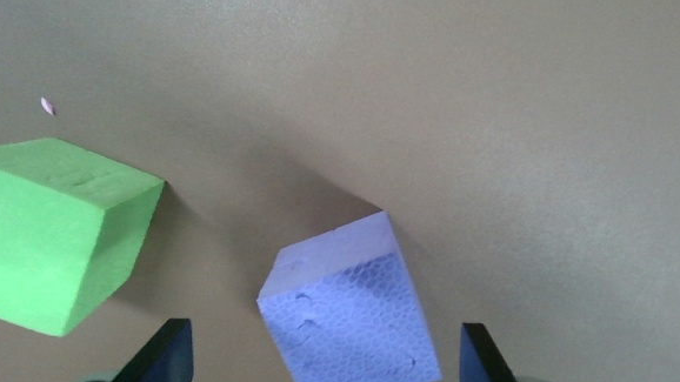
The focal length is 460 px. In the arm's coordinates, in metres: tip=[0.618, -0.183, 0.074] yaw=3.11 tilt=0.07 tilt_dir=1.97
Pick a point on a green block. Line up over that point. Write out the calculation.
Green block: pixel (62, 212)
Where the gripper would land: (327, 328)
Error right in the picture ~ -0.098 m
Error up in the picture ~ 0.048 m
Picture right, in the arm's axes = (cos(yaw), sin(yaw)) = (cos(3.11), sin(3.11)) = (-1.000, 0.032)
Picture up, in the arm's axes = (-sin(yaw), cos(yaw)) = (-0.032, -1.000)
Move = error right * picture right + error up * picture up = -0.098 * (-1.000, 0.032) + 0.048 * (-0.032, -1.000) = (0.096, -0.051) m
Target = tip + move = (0.618, -0.183) + (0.096, -0.051) = (0.714, -0.234) m
Distance to move = sqrt(0.096**2 + (-0.051)**2) = 0.109 m
Lined up to begin with (within 0.02 m)? 0.109 >= 0.02, so no
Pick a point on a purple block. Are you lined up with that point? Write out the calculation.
Purple block: pixel (337, 300)
Where the gripper would land: (327, 328)
Error right in the picture ~ 0.005 m
Error up in the picture ~ 0.011 m
Picture right, in the arm's axes = (cos(yaw), sin(yaw)) = (cos(3.11), sin(3.11)) = (-1.000, 0.032)
Picture up, in the arm's axes = (-sin(yaw), cos(yaw)) = (-0.032, -1.000)
Move = error right * picture right + error up * picture up = 0.005 * (-1.000, 0.032) + 0.011 * (-0.032, -1.000) = (-0.005, -0.011) m
Target = tip + move = (0.618, -0.183) + (-0.005, -0.011) = (0.613, -0.194) m
Distance to move = sqrt((-0.005)**2 + (-0.011)**2) = 0.012 m
Lined up (within 0.02 m)? 0.012 < 0.02, so yes
